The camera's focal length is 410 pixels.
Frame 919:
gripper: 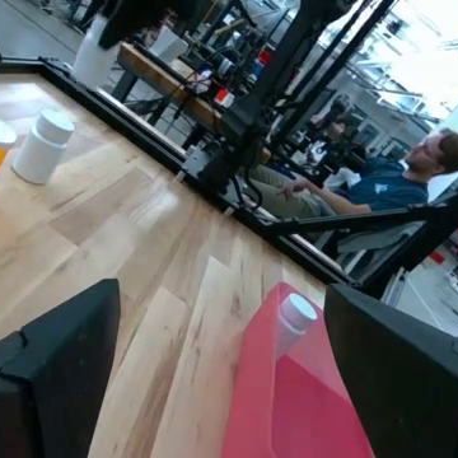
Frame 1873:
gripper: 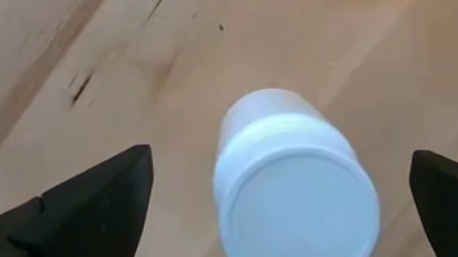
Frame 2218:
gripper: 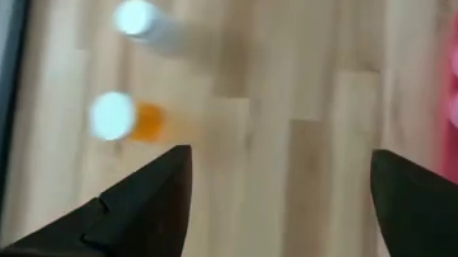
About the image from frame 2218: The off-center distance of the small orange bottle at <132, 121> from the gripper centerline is 11.7 cm to the left.
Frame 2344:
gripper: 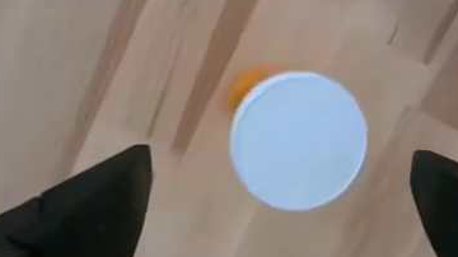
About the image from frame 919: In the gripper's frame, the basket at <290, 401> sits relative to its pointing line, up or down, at 24.1 cm down.
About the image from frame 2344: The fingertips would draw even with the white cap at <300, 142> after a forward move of 2.0 cm.
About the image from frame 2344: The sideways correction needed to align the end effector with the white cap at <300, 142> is 0.5 cm to the right.
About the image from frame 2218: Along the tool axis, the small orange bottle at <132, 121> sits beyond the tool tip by 24.5 cm.
